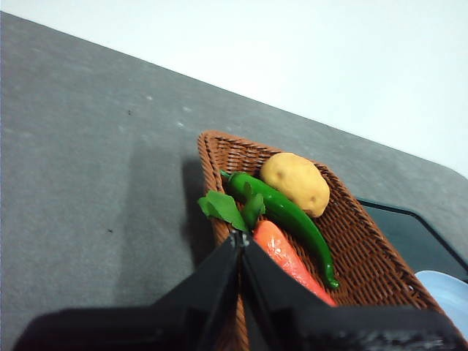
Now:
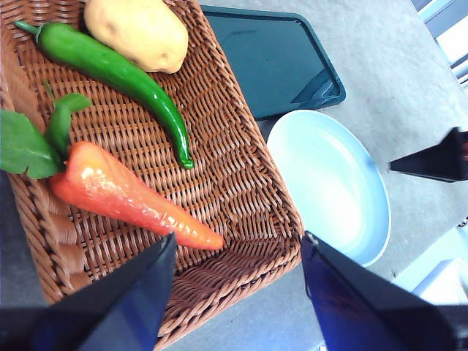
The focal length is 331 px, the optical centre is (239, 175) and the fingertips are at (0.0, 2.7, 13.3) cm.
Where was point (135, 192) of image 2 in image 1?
[299, 270]
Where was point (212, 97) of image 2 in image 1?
[352, 235]
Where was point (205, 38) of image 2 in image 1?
[343, 194]
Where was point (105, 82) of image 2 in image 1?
[267, 213]
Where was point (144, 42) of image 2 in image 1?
[301, 185]
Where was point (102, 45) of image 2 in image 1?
[270, 187]
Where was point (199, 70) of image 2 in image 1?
[338, 217]
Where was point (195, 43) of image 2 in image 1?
[334, 199]
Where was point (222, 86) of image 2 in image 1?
[361, 225]
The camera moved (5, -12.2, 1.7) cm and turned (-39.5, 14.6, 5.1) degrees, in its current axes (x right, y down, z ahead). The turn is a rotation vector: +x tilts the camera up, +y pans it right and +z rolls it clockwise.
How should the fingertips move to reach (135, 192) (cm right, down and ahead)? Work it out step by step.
Same point in image 1: (299, 270)
Lens distortion: small
With the camera's turn undone = (299, 270) rotated by (39.5, -14.6, -5.1) degrees = (209, 28)
Parallax in y = 28 - 192 = -164 px
Pixels from centre = 28 - 175 = -147 px
Depth = (focal length * move down - pixels from centre * move ahead) / parallax = (331 * (-12.2) - (-147) * 1.7) / (-164) = (-4038.2 - (-249.9)) / (-164) = -3788.3 / (-164) = 23.1 cm
Right of the camera = (x - centre x) * depth / focal length = (135 - 239) * 23.1 / 331 = -7.3 cm
Down from the camera = (y - centre y) * depth / focal length = (192 - 175) * 23.1 / 331 = 1.2 cm
Offset = (right, down, depth) - fingertips = (-7.3, 1.2, 23.1) - (0.0, 2.7, 13.3) = (-7.3, -1.5, 9.8) cm
Would the fingertips close on that exact spot? no
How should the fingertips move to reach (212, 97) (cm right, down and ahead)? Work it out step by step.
Same point in image 1: (352, 235)
Lens distortion: small
With the camera's turn undone = (352, 235) rotated by (39.5, -14.6, -5.1) degrees = (263, -16)
Parallax in y = -16 - 97 = -113 px
Pixels from centre = -16 - 175 = -191 px
Depth = (focal length * move down - pixels from centre * move ahead) / parallax = (331 * (-12.2) - (-191) * 1.7) / (-113) = (-4038.2 - (-324.7)) / (-113) = -3713.5 / (-113) = 32.9 cm
Right of the camera = (x - centre x) * depth / focal length = (212 - 239) * 32.9 / 331 = -2.7 cm
Down from the camera = (y - centre y) * depth / focal length = (97 - 175) * 32.9 / 331 = -7.8 cm
Offset = (right, down, depth) - fingertips = (-2.7, -7.8, 32.9) - (0.0, 2.7, 13.3) = (-2.7, -10.5, 19.6) cm
Would the fingertips close on that exact spot? no
